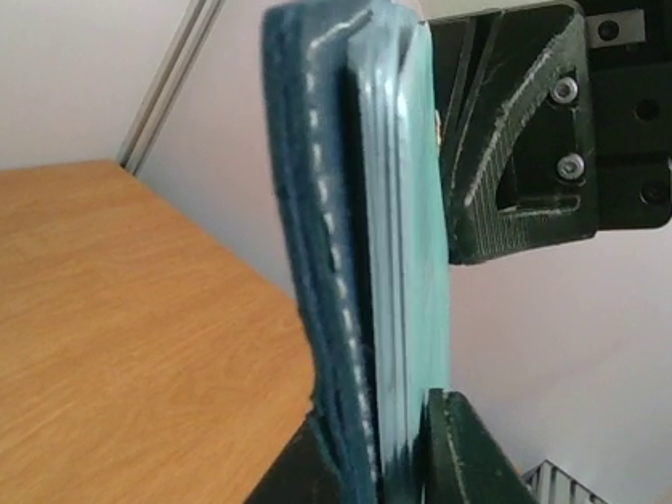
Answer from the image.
The depth at the spot at (x=305, y=389) is 70.4 cm.
Between the spot at (x=132, y=195) and the spot at (x=360, y=427), the one lying at greater depth is the spot at (x=132, y=195).
In camera coordinates, the spot at (x=215, y=419) has a depth of 60.0 cm.
The depth at the spot at (x=234, y=127) is 88.2 cm.
For the spot at (x=103, y=442) versus the spot at (x=223, y=405), the deeper object is the spot at (x=223, y=405).
In the real scene, the spot at (x=234, y=127) and the spot at (x=360, y=427) are separated by 85.3 cm, point to point.
The segment joining the spot at (x=305, y=389) and the spot at (x=223, y=405) has a length of 11.2 cm.
